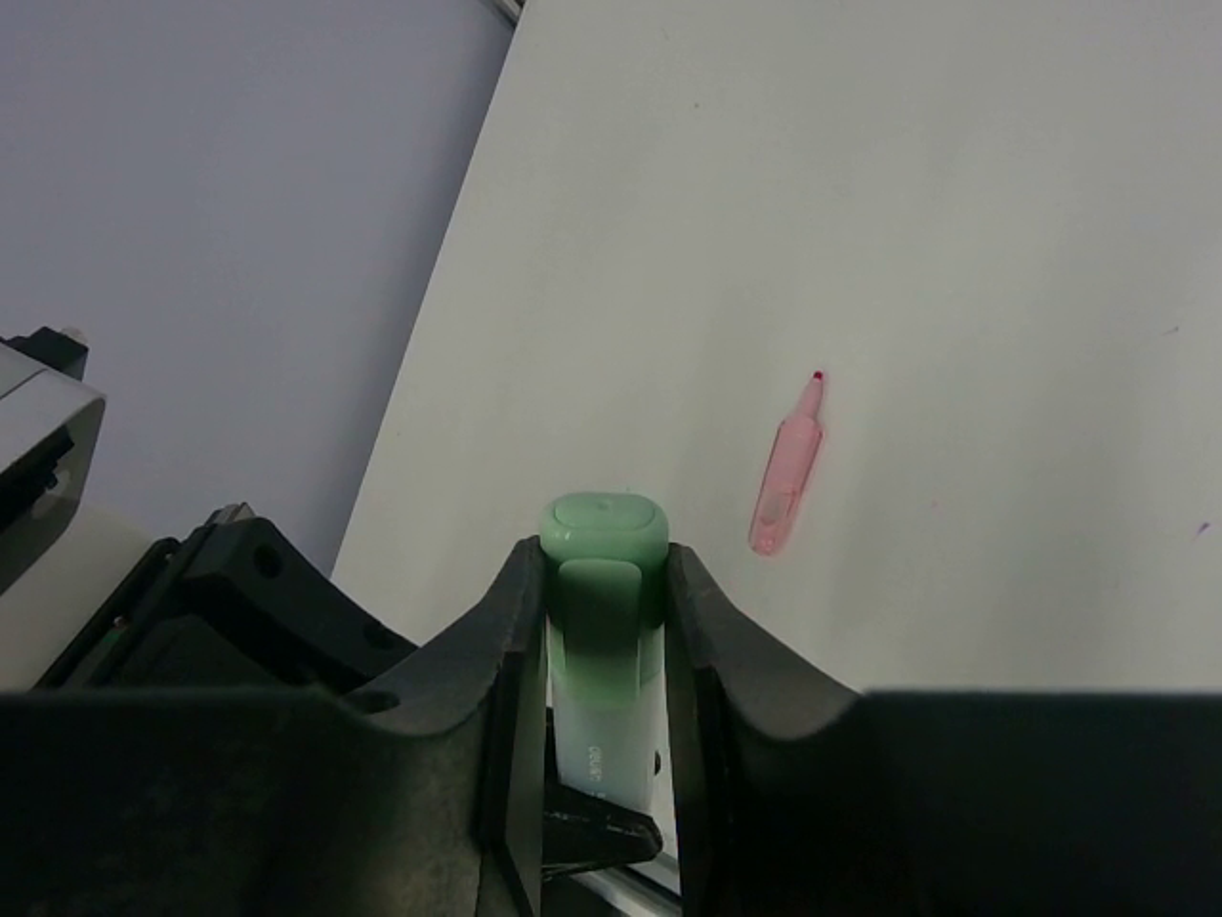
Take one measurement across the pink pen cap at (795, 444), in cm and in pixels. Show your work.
Real span ≈ 12.0 cm
Opposite edges: (761, 555), (819, 371)
Span in pixels = √((819 - 761)² + (555 - 371)²) = 193 px
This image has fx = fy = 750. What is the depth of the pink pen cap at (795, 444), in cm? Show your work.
Distance from the camera = focal length × real span / span in pixels = 750 × 12.0 / 193 = 46.6 cm
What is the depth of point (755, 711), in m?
0.07
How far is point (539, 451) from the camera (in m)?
0.59
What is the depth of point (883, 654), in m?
0.40
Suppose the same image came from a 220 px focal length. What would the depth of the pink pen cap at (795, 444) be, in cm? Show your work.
Distance from the camera = focal length × real span / span in pixels = 220 × 12.0 / 193 = 13.7 cm
